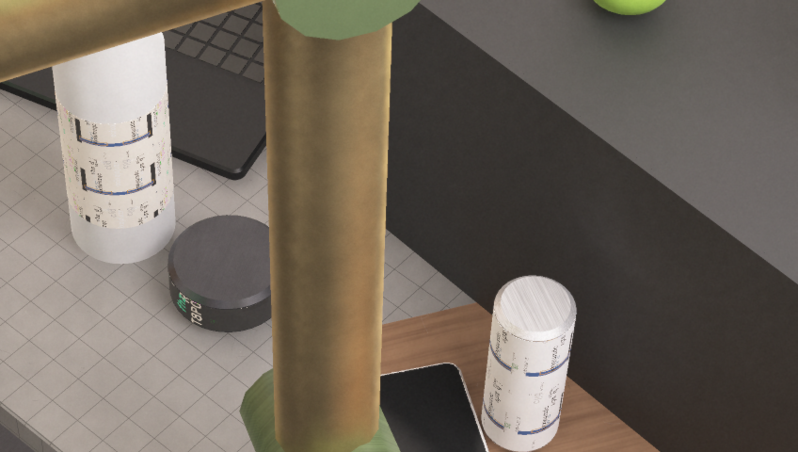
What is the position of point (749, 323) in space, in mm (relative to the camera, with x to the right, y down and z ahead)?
(214, 59, 1375)

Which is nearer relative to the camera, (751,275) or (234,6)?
(234,6)

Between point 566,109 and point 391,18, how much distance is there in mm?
384

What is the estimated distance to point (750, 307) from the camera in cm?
136.5

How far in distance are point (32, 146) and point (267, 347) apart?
10.17 inches

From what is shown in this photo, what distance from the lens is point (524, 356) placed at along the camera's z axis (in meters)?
1.444

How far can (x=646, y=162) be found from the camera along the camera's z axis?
4.506ft

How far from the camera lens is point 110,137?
4.982 ft

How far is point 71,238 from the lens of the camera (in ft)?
5.372

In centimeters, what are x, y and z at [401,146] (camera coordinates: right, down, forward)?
(0.2, -5.5, 157.1)

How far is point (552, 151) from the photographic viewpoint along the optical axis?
4.700 feet

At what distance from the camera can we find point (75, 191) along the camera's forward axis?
1580 mm

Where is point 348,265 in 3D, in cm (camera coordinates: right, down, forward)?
(-2.6, 2.1, 118.3)

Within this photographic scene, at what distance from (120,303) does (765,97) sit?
48.7cm

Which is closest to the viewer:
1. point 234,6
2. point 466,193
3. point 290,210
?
point 234,6

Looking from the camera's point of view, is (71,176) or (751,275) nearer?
(751,275)

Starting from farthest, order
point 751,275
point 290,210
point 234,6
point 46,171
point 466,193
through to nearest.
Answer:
point 46,171 > point 466,193 > point 751,275 > point 290,210 > point 234,6

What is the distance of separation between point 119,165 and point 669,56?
0.385 metres

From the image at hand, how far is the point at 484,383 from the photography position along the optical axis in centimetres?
156.7

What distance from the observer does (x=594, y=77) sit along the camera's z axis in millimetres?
1417

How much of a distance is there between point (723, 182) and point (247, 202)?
0.430 m

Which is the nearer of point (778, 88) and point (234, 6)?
point (234, 6)

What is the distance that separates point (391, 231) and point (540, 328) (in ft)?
0.801
